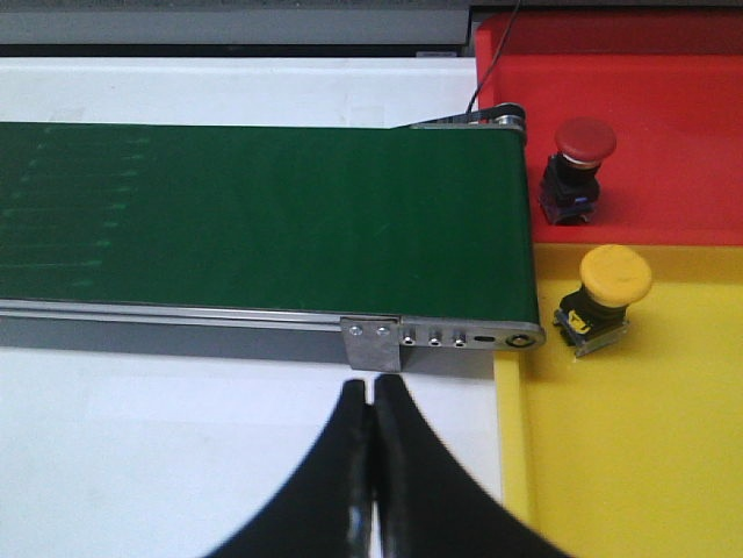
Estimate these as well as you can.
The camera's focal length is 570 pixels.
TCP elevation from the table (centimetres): 23.9
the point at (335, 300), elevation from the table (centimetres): 7.0
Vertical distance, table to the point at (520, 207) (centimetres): 6.9
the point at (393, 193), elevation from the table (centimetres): 7.0
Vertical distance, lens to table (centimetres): 35.4
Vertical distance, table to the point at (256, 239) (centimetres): 7.0
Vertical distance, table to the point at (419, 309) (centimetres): 7.0
